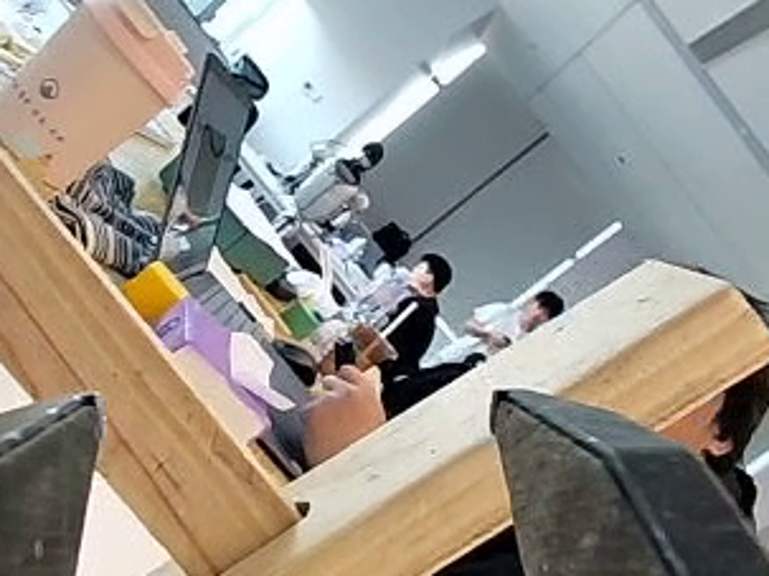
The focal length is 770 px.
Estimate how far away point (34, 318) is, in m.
0.147
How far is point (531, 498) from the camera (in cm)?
9.1
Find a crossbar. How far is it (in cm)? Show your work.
Position in the image: (44, 341)
Endpoints: (1, 359), (100, 271)
Apparent size = √((100 - 1)² + (359 - 271)²) = 132 px
Physical size ≈ 2.6 cm
Depth = focal length × physical size / apparent size = 770 × 2.6 / 132 = 15.2 cm
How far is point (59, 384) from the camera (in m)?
0.149
